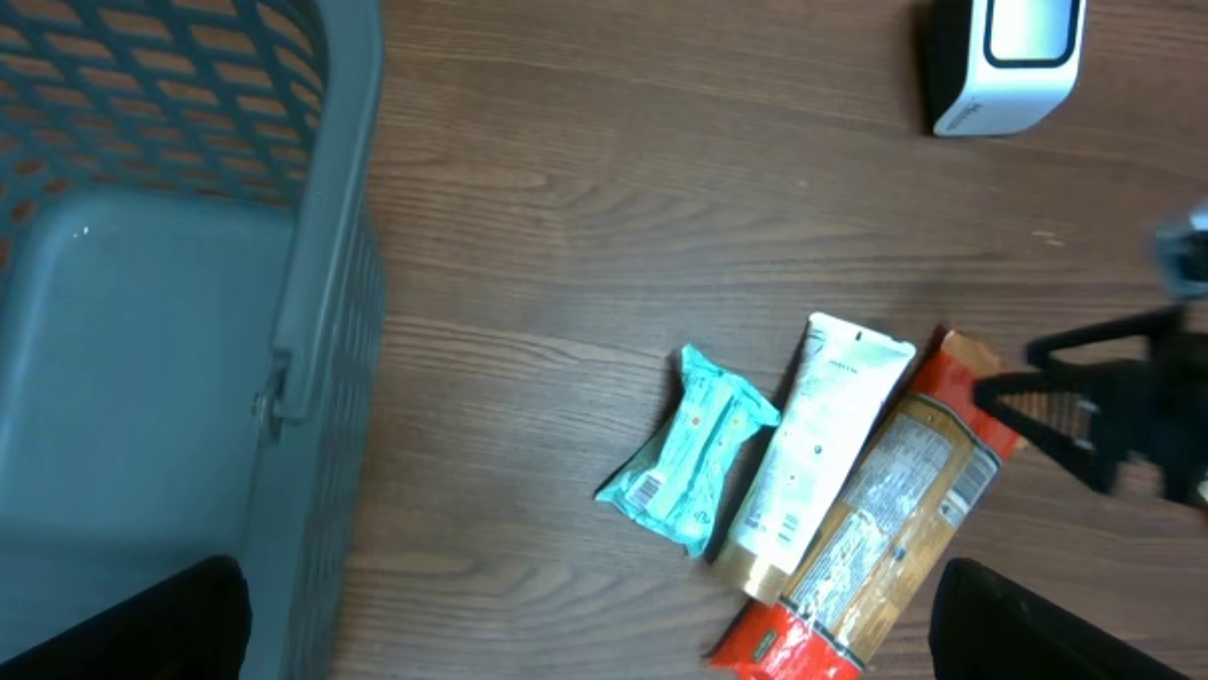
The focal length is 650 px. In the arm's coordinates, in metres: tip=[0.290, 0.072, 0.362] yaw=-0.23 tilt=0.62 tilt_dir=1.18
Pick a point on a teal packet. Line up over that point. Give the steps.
Teal packet: pixel (665, 488)
Spot straight below the gripper: (517, 488)
Error right in the picture ≈ 0.098 m
Error up in the picture ≈ 0.002 m
Picture right, in the arm's axes = (cos(yaw), sin(yaw)) = (cos(-0.23), sin(-0.23)) = (0.974, -0.228)
Picture up, in the arm's axes = (-sin(yaw), cos(yaw)) = (0.228, 0.974)
Move = error right × picture right + error up × picture up = 0.098 × (0.974, -0.228) + 0.002 × (0.228, 0.974) = (0.096, -0.020) m
Target = tip + move = (0.290, 0.072) + (0.096, -0.020) = (0.386, 0.052) m
Length of the move = √(0.096² + (-0.020)²) = 0.098 m
Lined up before moving (within 0.02 m)? 0.098 ≥ 0.02, so no
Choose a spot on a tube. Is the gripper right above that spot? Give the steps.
Tube: pixel (855, 360)
Spot straight below the gripper: (517, 488)
Error right in the picture ≈ 0.236 m
Error up in the picture ≈ 0.093 m
Picture right, in the arm's axes = (cos(yaw), sin(yaw)) = (cos(-0.23), sin(-0.23)) = (0.974, -0.228)
Picture up, in the arm's axes = (-sin(yaw), cos(yaw)) = (0.228, 0.974)
Move = error right × picture right + error up × picture up = 0.236 × (0.974, -0.228) + 0.093 × (0.228, 0.974) = (0.251, 0.037) m
Target = tip + move = (0.290, 0.072) + (0.251, 0.037) = (0.541, 0.109) m
Length of the move = √(0.251² + 0.037²) = 0.254 m
Lined up (within 0.02 m)? 0.254 ≥ 0.02, so no
